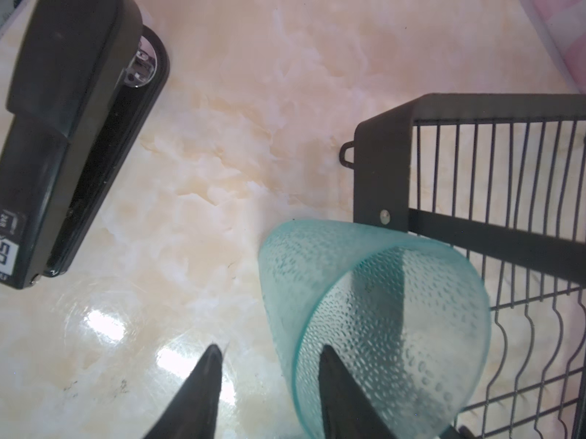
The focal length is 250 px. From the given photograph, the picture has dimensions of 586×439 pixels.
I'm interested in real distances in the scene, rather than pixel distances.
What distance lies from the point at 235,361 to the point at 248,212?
11.2 cm

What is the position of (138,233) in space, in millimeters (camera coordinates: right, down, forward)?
(-105, 9, 156)

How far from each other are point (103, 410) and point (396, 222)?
23.2 centimetres

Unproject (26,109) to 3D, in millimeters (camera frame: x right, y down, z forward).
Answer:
(-107, -42, 88)

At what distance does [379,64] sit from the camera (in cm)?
19.5

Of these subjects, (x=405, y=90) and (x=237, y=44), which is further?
(x=405, y=90)

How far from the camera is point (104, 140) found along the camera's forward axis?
0.445 feet

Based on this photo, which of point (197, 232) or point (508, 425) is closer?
point (197, 232)

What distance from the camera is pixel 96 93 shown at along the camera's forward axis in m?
0.098

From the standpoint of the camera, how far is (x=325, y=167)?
0.633 ft

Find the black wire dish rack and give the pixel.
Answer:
[378, 163]

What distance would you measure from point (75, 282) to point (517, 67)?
38.8 centimetres

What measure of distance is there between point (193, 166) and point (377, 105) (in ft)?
0.483

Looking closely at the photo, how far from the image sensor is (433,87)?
21.3cm

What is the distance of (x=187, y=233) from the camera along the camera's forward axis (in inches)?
6.56

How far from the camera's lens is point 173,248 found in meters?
0.165

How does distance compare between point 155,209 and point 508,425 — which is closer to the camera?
point 155,209

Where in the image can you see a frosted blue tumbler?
(375,304)

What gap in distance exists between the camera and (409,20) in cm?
19.8
